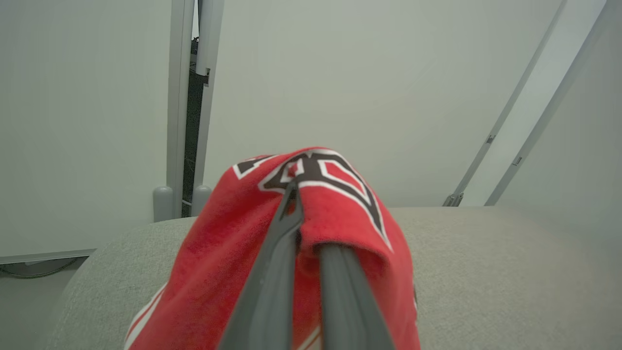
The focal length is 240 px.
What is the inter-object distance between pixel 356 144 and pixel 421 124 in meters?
0.248

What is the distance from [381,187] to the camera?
843 mm

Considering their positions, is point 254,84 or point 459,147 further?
point 459,147

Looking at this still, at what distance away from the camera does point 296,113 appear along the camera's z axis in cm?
56.2

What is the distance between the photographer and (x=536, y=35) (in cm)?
78.0

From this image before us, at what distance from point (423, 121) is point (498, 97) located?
38.6 cm

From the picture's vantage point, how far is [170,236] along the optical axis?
0.969 feet

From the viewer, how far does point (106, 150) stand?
0.431m

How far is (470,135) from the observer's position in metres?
0.921

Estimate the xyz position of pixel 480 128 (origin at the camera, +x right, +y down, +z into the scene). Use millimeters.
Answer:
(685, -185, 925)

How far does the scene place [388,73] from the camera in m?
0.614

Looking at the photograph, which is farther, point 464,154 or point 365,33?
point 464,154

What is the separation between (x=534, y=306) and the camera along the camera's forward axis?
309 millimetres

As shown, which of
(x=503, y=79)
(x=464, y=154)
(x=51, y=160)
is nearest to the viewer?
(x=51, y=160)

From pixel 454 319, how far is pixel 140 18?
0.604m

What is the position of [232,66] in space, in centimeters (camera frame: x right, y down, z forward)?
(-14.6, -20.9, 45.7)

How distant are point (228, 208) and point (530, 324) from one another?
1.283 feet

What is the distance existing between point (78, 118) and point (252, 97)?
0.989 feet

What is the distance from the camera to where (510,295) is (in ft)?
1.040

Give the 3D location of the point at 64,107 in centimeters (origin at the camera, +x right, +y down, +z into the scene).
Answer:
(-40.0, -11.0, 37.3)

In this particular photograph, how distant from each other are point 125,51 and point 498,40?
38.79 inches

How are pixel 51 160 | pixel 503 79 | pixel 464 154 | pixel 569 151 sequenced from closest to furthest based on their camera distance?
pixel 51 160
pixel 569 151
pixel 503 79
pixel 464 154
